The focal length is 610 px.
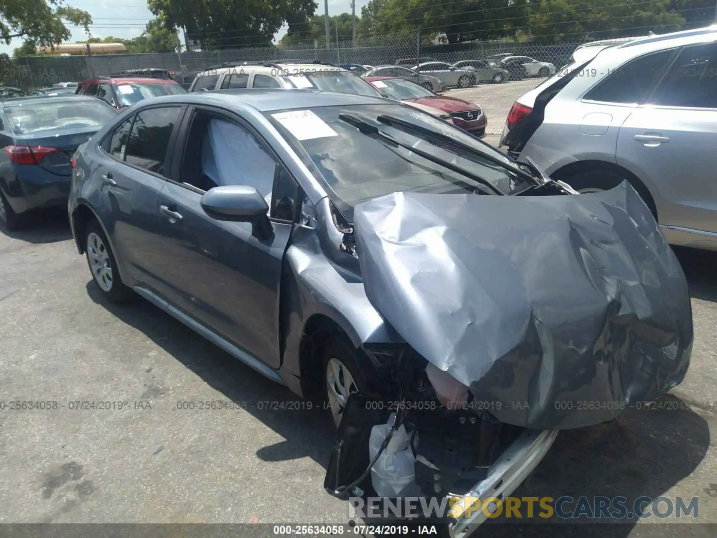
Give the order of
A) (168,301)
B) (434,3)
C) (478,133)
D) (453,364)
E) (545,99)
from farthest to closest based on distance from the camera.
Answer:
(434,3), (478,133), (545,99), (168,301), (453,364)

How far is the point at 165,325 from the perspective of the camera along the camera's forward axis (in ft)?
15.4

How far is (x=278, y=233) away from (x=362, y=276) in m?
0.72

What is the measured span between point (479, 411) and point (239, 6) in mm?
45081

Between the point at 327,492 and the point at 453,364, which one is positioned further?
the point at 327,492

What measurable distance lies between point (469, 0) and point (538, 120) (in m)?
37.4

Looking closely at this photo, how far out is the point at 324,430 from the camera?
3264 mm

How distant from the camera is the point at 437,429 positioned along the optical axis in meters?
2.35

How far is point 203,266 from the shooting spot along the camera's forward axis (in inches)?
140

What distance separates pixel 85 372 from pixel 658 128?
4.45 meters

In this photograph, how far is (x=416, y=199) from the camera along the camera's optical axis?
2.68m

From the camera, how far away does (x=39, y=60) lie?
29.9 meters

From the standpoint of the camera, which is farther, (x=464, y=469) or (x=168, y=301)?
(x=168, y=301)

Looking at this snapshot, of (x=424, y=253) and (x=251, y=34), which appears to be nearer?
(x=424, y=253)

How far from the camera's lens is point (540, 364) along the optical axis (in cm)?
218

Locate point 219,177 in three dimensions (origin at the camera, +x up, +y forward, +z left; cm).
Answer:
(55, 360, 83)

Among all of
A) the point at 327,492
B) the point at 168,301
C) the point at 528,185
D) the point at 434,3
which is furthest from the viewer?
the point at 434,3

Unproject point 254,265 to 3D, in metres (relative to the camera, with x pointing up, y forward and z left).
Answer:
(0.02, 3.15, 0.54)

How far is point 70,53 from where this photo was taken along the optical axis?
186 ft

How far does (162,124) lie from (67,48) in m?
66.6

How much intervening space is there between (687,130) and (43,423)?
4725mm

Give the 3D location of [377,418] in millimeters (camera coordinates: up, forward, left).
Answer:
(-597, 2418, -77)

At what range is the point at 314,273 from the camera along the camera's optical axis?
2811 mm
